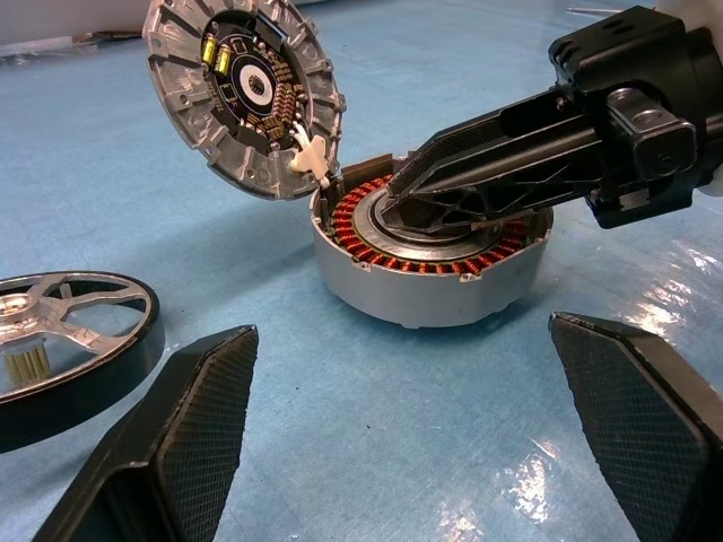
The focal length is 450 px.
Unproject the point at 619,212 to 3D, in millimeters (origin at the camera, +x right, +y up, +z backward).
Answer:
(84, 21, -146)

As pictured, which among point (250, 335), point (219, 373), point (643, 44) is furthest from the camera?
point (643, 44)

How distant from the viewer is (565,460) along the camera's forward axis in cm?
13.1

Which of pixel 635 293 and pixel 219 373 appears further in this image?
pixel 635 293

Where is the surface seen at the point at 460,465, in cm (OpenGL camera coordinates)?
(2.8, -5.5, -12.9)

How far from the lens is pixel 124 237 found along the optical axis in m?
0.21

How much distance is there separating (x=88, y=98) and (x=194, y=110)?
30.7cm

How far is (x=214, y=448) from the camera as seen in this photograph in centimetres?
7.7

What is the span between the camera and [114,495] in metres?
0.06

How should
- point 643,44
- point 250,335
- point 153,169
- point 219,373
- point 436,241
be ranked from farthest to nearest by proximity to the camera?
1. point 153,169
2. point 436,241
3. point 643,44
4. point 250,335
5. point 219,373

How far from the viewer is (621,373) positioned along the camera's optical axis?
0.08m

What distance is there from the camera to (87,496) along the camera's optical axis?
56 millimetres

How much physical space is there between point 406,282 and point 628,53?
0.305 feet

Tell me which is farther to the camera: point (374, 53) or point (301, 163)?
point (374, 53)

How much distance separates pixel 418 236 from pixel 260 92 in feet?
0.27

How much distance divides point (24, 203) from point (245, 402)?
8.83 inches

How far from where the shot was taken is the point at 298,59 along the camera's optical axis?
0.18m

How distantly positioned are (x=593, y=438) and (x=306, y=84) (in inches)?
6.41

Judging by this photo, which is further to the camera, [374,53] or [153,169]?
[374,53]

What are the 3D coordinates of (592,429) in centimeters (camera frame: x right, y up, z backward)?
(4.6, -3.1, -8.9)

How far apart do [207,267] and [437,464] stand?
129mm

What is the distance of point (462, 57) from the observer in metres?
0.44

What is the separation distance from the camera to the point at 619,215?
147 millimetres
